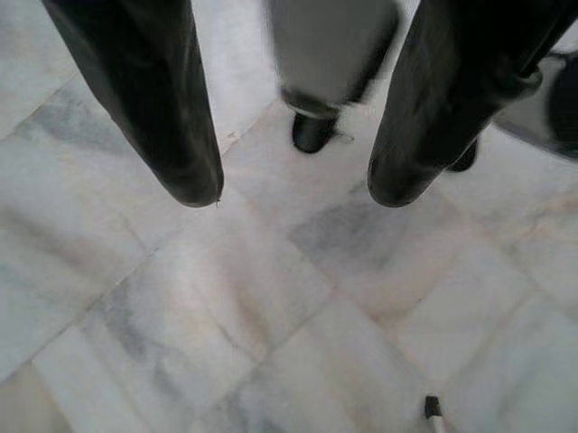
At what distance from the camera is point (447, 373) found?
0.629 metres

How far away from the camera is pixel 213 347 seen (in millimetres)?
632

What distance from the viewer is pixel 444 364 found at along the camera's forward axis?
62.9 centimetres

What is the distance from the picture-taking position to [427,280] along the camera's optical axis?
62.7 centimetres

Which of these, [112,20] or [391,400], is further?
[391,400]

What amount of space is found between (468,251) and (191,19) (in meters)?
0.648

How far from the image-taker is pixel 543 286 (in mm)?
628

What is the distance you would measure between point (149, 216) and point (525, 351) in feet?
2.300

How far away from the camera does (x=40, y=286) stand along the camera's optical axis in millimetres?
638

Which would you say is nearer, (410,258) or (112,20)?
(112,20)

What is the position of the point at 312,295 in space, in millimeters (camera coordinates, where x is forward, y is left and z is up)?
(631, -45, -127)

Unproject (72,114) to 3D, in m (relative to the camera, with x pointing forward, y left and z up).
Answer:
(0.624, 0.371, 0.189)

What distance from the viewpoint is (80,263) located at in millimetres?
636

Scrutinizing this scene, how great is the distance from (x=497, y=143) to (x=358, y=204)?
26.1cm

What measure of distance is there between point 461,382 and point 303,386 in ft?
0.906

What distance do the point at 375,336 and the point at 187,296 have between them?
1.104 ft

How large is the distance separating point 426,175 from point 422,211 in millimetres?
574

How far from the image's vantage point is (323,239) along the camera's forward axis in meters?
0.626

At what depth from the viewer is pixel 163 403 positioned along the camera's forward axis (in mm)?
637

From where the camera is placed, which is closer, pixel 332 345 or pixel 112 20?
pixel 112 20

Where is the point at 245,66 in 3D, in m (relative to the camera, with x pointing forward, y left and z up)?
(0.607, 0.070, 0.264)
